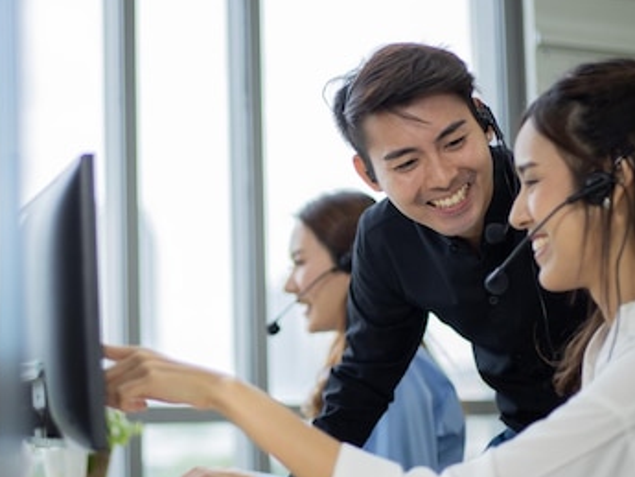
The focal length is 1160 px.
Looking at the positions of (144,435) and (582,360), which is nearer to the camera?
(582,360)

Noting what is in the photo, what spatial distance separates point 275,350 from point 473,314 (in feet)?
5.30

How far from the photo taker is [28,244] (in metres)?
1.34

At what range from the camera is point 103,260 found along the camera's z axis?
3.49 m

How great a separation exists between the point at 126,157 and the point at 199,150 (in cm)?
26

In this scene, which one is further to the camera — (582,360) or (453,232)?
(453,232)

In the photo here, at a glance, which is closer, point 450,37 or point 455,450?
point 455,450

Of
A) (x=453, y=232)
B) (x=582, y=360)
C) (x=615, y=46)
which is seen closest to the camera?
(x=582, y=360)

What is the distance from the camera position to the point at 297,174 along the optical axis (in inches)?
147

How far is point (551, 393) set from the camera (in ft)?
6.77

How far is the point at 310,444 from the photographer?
46.5 inches

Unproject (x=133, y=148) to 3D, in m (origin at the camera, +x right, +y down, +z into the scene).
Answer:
(-0.55, -0.27, 3.48)

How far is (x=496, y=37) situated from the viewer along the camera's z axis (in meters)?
4.10

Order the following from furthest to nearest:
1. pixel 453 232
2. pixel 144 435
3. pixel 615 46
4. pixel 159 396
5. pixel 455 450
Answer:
1. pixel 615 46
2. pixel 144 435
3. pixel 455 450
4. pixel 453 232
5. pixel 159 396

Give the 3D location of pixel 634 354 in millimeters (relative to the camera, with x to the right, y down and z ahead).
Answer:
(321, 118, 1208)

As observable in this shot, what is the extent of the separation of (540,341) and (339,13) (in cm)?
215

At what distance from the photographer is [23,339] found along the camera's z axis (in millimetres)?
1283

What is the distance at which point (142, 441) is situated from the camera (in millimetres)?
3393

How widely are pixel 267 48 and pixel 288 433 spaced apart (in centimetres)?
271

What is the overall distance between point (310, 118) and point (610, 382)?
8.82ft

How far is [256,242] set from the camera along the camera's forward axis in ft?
11.8

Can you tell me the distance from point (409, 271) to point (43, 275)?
1046 millimetres

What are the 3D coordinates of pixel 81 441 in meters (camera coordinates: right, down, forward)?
(-0.24, 0.20, 1.15)
